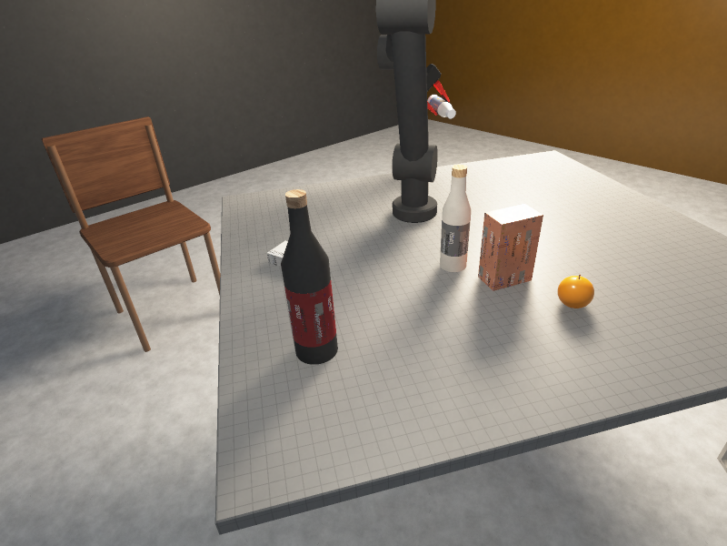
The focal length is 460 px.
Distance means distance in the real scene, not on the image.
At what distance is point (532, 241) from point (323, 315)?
1.509ft

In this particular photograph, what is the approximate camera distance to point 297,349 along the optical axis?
0.794 metres

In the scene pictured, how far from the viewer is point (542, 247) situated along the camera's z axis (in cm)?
108.8

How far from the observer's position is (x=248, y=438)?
672 millimetres

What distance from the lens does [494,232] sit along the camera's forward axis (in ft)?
2.938

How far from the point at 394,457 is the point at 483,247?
0.484m

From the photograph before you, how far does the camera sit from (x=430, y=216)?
122.9cm

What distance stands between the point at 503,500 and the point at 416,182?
960 mm

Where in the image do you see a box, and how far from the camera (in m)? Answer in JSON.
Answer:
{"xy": [509, 246], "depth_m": 0.902}

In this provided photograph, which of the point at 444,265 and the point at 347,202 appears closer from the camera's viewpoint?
the point at 444,265

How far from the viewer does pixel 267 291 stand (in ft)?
3.246

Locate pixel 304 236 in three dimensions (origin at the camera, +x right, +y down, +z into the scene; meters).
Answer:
(-0.088, -0.055, 0.686)

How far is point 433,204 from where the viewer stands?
4.072 ft

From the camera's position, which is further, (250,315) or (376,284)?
(376,284)

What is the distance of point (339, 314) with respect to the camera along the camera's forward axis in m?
0.910

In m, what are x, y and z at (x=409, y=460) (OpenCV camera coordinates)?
(0.063, 0.256, 0.629)

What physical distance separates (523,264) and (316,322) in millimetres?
461

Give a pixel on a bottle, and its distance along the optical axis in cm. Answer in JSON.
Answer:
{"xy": [308, 287], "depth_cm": 70.7}

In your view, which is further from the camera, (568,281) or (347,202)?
(347,202)
